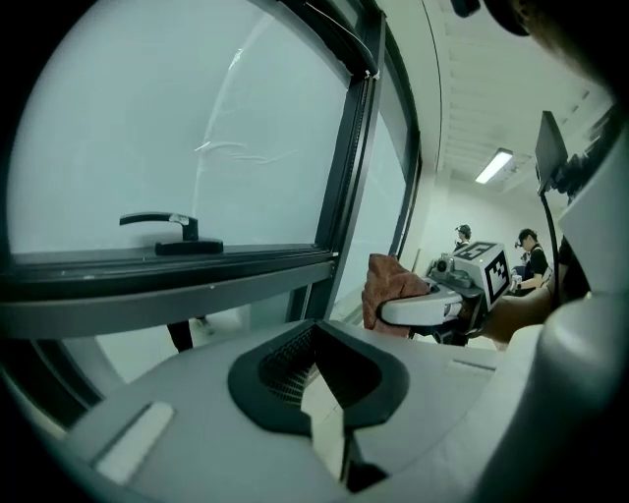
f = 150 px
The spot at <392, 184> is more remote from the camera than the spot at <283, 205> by 80.1 cm.
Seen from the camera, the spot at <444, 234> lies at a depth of 251.5 cm.
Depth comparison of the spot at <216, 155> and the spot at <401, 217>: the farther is the spot at <401, 217>.
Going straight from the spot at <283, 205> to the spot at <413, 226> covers 297.8 cm.
